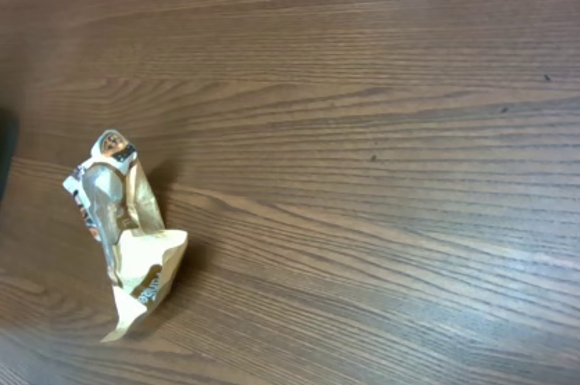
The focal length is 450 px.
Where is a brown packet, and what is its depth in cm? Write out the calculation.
Location: (107, 186)
Opposite edges: (106, 132), (150, 311)
Apparent size = √((150 − 106)² + (311 − 132)²) = 184 px
Actual size ≈ 17.5 cm
Depth = focal length × actual size ÷ apparent size = 450 × 17.5 ÷ 184 = 42.8 cm
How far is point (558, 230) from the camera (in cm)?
31.8
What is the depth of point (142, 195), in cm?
44.0
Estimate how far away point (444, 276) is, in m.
0.350
